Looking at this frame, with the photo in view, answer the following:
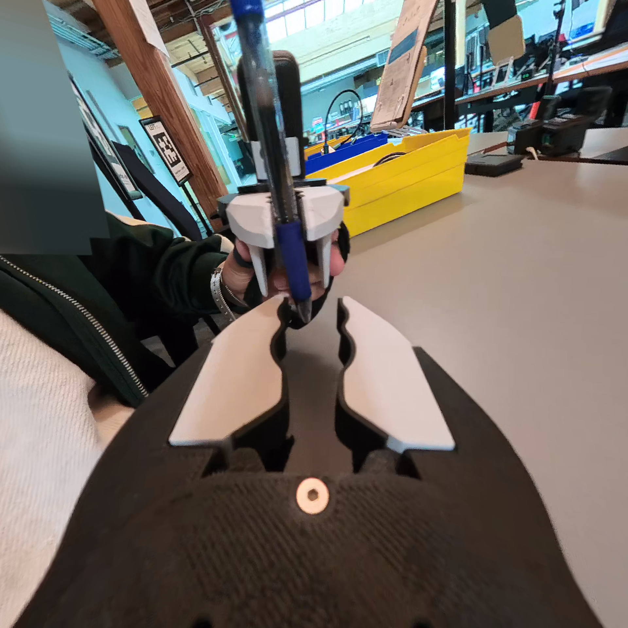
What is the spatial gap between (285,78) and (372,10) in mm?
7226

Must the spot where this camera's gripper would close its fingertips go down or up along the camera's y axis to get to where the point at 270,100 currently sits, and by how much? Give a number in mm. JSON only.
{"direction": "up", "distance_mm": 66}

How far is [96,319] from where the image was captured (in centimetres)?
22.3

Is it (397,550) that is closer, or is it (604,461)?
(397,550)

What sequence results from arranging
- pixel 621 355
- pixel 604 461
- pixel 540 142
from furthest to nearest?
pixel 540 142 > pixel 621 355 > pixel 604 461

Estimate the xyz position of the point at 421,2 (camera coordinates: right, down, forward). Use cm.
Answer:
(37.9, -110.2, 93.2)

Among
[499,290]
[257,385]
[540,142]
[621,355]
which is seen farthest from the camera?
[540,142]

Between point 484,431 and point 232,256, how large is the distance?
0.211 m

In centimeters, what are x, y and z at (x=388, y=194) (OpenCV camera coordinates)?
(13.1, -21.1, 46.6)

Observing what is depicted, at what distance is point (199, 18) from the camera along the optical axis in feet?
13.979

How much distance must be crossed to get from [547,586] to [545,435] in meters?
0.149

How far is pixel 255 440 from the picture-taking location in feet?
0.225

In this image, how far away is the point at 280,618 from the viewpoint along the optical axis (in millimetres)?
37

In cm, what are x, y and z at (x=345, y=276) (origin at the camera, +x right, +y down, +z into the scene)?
(4.6, -5.4, 38.4)

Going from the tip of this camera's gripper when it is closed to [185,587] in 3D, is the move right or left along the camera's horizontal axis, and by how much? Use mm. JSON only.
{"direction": "left", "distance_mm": 19}

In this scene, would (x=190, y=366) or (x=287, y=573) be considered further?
(x=190, y=366)

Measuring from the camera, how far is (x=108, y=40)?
12.883 ft

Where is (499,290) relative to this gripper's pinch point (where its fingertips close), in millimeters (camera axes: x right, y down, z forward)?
(185, -16, 116)

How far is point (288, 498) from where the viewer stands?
0.164 feet

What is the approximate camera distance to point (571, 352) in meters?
0.189

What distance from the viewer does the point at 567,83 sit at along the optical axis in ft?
6.639

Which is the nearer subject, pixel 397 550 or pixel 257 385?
pixel 397 550

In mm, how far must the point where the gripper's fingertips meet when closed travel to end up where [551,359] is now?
181

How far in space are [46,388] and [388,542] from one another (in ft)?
0.764

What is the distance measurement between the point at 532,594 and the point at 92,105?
18.986ft

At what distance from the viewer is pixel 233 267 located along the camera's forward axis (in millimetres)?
228

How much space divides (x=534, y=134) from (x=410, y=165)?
33.0 cm
